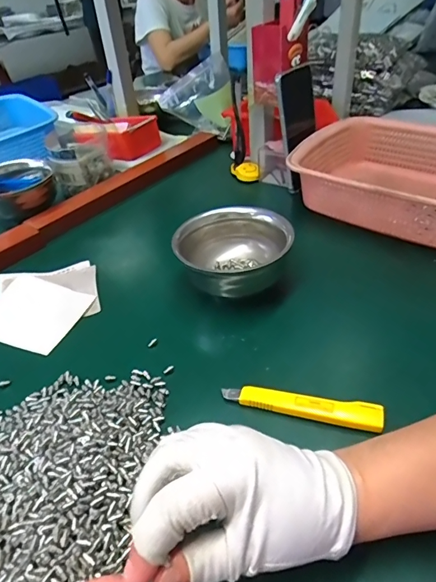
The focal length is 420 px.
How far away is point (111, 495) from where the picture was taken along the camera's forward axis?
0.962 feet

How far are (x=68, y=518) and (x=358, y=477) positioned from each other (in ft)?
0.622

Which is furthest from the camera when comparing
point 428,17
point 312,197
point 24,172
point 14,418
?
point 428,17

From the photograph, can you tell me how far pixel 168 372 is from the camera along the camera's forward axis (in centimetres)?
39.0

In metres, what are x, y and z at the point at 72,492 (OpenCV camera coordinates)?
(-0.101, 0.140, 0.291)

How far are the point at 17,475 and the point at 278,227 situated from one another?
339 millimetres

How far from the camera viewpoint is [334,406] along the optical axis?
33.5 cm

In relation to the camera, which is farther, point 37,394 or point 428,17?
point 428,17

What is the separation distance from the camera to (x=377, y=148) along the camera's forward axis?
64.1cm

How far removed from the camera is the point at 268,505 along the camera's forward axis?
0.683 feet

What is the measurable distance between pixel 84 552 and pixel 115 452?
69 mm

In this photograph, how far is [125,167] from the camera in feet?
2.403

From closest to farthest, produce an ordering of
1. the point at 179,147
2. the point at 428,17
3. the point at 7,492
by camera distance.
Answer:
1. the point at 7,492
2. the point at 179,147
3. the point at 428,17

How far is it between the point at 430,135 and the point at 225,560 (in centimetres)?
59.5

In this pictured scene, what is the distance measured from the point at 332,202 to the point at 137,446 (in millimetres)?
379

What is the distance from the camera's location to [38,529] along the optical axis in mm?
277

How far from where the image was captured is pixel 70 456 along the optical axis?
1.034 feet

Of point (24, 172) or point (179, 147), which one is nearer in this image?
point (24, 172)

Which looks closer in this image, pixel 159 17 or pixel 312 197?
pixel 312 197

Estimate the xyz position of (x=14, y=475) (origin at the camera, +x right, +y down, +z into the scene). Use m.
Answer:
(-0.154, 0.140, 0.318)

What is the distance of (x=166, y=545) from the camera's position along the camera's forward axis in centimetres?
19.3

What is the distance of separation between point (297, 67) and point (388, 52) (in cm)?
32.0

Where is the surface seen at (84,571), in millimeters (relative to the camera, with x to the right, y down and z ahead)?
(-83, 175, 261)
